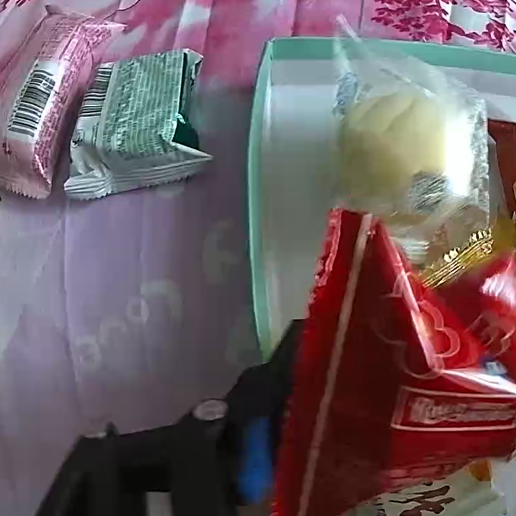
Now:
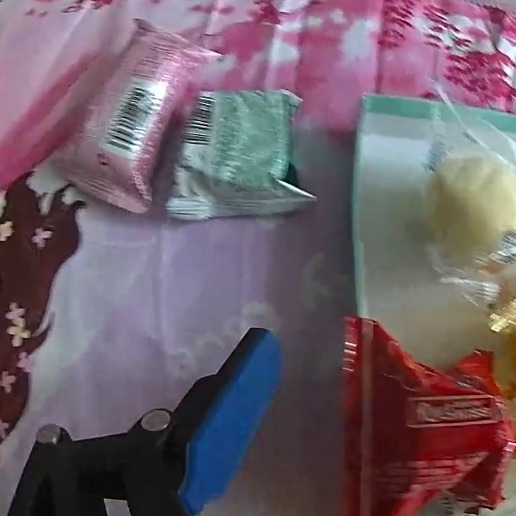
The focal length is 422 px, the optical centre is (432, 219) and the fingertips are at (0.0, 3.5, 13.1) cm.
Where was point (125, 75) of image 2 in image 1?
[29, 60]
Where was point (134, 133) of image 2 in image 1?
[34, 116]
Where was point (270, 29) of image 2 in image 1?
out of view
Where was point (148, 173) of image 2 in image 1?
[50, 156]
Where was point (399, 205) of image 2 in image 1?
[310, 157]
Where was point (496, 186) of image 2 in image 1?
[411, 124]
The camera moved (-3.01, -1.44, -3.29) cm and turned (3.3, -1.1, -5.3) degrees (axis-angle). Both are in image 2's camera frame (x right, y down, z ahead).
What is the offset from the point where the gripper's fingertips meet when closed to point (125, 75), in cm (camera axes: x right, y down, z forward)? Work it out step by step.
In image 1: (29, 60)
Lens distortion: too large to triangulate
Estimated depth ≈ 15.8 cm
Right of the camera ≈ -15.1 cm
Down from the camera ≈ -7.1 cm
Offset = (right, down, depth) − fingertips = (-15.1, -7.1, 15.8) − (0.0, 3.5, 13.1) = (-15.1, -10.6, 2.7) cm
Between the fingers? no
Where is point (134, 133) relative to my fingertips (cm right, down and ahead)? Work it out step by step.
In image 1: (34, 116)
Lens distortion: too large to triangulate
Estimated depth ≈ 15.7 cm
Right of the camera ≈ -13.8 cm
Down from the camera ≈ -4.0 cm
Offset = (right, down, depth) − fingertips = (-13.8, -4.0, 15.7) − (0.0, 3.5, 13.1) = (-13.8, -7.5, 2.6) cm
Between the fingers? no
